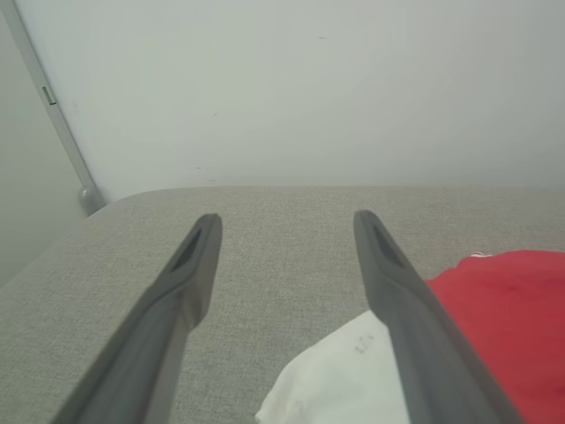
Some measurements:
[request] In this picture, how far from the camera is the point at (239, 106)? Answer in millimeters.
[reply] 617 mm.
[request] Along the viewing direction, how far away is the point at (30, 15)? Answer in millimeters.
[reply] 610 mm.
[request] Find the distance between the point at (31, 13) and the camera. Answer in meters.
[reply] 0.609 m.
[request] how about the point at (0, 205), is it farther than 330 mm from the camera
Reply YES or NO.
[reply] YES.
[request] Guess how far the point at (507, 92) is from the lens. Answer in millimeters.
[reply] 492 mm.
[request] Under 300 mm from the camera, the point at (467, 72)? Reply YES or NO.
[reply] NO.
